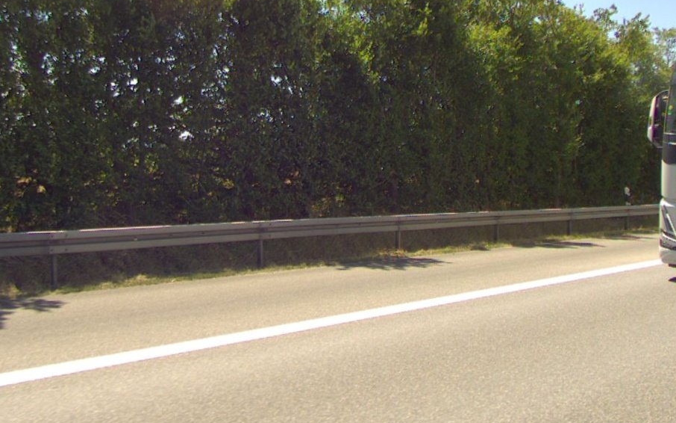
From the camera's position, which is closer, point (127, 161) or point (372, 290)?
point (372, 290)

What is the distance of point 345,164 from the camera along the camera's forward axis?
18.8m

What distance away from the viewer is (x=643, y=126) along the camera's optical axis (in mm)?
31245

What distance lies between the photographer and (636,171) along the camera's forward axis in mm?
31885

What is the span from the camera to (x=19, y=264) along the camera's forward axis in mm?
11777

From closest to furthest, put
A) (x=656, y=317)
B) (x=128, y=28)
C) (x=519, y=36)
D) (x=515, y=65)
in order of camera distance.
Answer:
(x=656, y=317) → (x=128, y=28) → (x=515, y=65) → (x=519, y=36)

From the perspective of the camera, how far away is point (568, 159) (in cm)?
2751

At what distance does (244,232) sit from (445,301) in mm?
4283

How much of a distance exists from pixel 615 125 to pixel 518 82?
6.37 m

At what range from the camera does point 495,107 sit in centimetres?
2358

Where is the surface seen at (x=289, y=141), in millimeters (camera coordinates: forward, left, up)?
(17050, 1125, 1543)

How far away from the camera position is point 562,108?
90.1 ft

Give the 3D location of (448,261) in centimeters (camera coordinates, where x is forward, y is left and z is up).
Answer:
(1367, -189, -85)

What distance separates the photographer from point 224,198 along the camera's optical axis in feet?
51.9

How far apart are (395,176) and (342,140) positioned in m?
2.19

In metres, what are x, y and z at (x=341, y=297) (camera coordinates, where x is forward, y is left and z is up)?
(9.38, -0.02, -1.02)

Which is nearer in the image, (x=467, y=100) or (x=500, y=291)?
(x=500, y=291)

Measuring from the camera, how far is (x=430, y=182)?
21.3m

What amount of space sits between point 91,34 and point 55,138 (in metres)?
1.97

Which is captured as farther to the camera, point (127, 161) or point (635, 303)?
point (127, 161)

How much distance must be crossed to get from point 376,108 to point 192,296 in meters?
11.0

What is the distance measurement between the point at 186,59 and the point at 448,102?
8699 mm

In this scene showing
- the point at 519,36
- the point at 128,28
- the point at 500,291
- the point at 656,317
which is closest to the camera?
the point at 656,317
